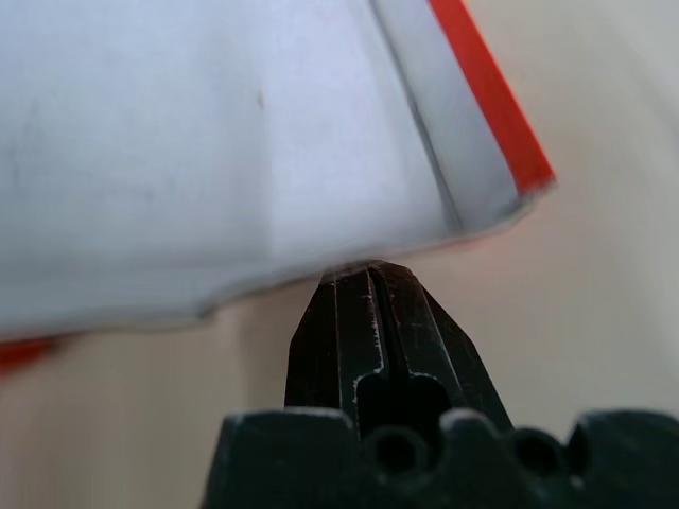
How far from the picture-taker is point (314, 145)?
119 millimetres

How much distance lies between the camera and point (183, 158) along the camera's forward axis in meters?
0.115

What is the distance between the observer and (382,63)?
0.415 ft

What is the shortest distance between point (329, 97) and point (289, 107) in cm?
1.2

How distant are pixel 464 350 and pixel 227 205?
72 mm

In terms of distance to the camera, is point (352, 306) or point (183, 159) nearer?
point (352, 306)

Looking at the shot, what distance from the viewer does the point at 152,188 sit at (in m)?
0.112

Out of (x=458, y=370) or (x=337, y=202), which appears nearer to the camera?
(x=458, y=370)

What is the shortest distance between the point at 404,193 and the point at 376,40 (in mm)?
52

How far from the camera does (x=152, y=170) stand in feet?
0.371

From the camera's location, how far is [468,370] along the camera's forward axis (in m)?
0.064

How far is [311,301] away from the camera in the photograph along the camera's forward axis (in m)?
0.075

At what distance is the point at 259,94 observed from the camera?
12.3cm

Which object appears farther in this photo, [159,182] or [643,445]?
[159,182]

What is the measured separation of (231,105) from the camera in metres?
0.121

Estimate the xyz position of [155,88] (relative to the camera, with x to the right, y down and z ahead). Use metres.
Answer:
(-0.050, -0.045, 0.117)

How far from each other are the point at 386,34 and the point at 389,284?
8.8 centimetres

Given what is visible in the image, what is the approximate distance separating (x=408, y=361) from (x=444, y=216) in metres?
0.056

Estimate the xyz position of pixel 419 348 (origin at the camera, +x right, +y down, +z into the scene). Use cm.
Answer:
(1.3, 1.5, 6.6)

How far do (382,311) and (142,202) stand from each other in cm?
7.3

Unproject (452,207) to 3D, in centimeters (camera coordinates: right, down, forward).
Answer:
(3.1, -1.1, 11.2)
